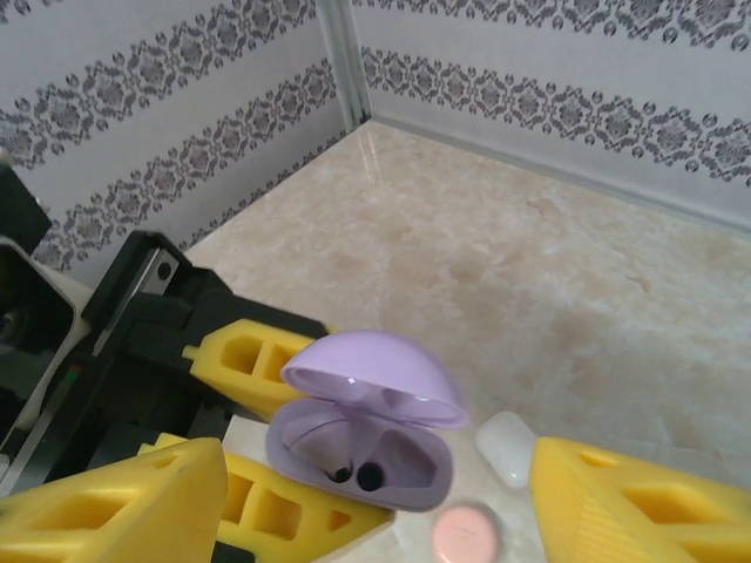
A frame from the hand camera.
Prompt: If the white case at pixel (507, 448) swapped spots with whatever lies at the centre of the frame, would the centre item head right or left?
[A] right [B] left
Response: [A]

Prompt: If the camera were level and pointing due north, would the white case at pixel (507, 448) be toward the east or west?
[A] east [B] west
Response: [A]

